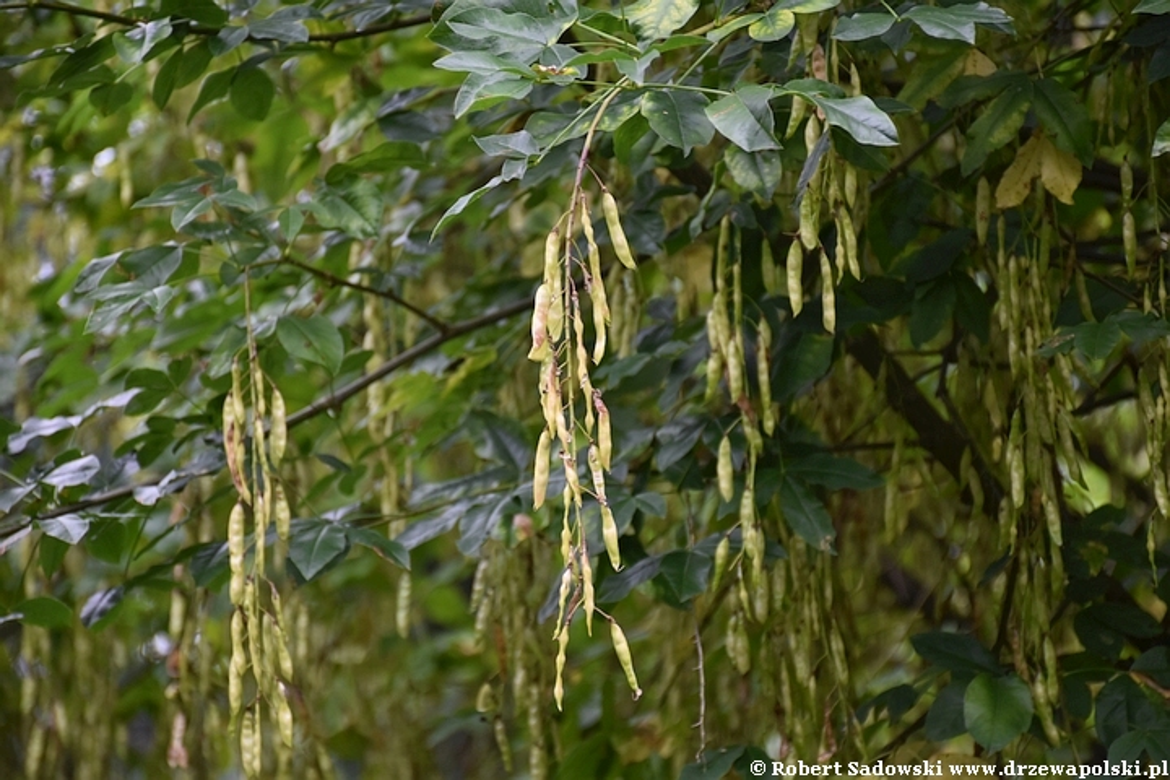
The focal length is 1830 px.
(1) Work out how long the seed pod @ 236,553 is. Report lengths in cm. Just the number.
Solution: 6.3
(2) Can you tell how far the seed pod @ 236,553 is from the camera? Report lengths in cm. Just the number.
Solution: 112.5
(3) Give me the direct distance from the green leaf @ 832,472 to the seed pod @ 236,553. Report lengths in cm. Just the number.
Solution: 38.2
(4) Determine the physical width of the seed pod @ 236,553. Report lengths in cm. Just the number.
Solution: 0.9
